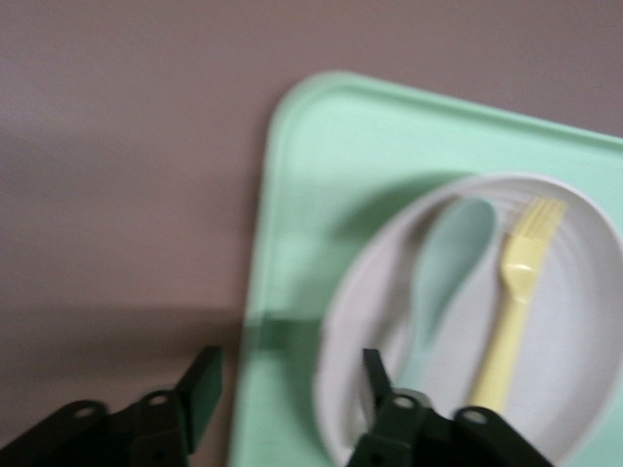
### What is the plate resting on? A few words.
On a green tray

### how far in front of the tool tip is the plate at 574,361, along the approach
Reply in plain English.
Estimated 6.5 cm.

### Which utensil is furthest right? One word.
Fork

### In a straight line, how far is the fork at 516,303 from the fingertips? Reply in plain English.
The fork at 516,303 is 13.4 cm away.

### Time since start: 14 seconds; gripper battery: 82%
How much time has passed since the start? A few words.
14 seconds

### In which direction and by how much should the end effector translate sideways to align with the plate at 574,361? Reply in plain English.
Maybe 17.0 cm to the right.

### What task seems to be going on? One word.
Tidying

